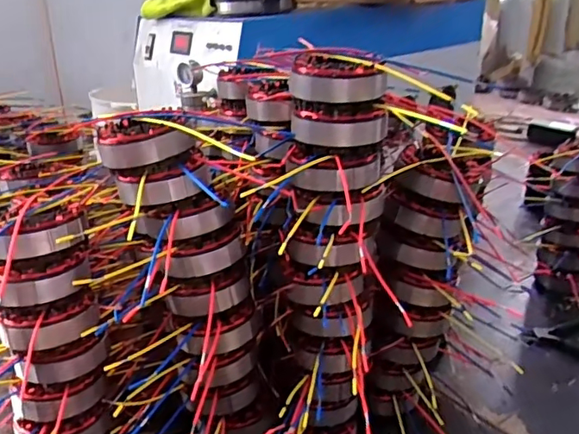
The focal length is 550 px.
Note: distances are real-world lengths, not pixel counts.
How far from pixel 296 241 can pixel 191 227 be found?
0.102 m

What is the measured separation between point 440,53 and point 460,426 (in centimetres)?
92.6

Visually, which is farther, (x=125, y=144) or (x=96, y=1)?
(x=96, y=1)

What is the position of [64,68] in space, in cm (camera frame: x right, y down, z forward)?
(-87.8, -57.9, 208.6)

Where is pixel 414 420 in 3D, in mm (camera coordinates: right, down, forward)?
(137, 224, 613)

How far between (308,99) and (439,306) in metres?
0.266

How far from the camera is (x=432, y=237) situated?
0.568 m

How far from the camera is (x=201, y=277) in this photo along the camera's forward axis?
509mm

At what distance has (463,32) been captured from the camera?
1274 mm

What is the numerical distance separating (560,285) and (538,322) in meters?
0.072

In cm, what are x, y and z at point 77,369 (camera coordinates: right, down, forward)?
(-19.4, 13.9, 48.7)

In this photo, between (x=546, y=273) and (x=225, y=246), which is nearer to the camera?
(x=225, y=246)

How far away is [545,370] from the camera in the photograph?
0.716m

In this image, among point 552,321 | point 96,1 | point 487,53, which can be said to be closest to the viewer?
point 552,321

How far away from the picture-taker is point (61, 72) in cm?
208.0

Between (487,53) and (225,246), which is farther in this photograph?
(487,53)

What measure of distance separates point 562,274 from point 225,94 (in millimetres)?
608

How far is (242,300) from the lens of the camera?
53.6 cm

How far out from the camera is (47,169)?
2.342 ft

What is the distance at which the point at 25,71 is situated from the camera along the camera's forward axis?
5.767 ft

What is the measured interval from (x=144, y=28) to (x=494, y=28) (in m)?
1.879

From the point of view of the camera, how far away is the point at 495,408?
2.196 ft

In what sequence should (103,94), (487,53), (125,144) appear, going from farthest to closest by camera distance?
(487,53) → (103,94) → (125,144)
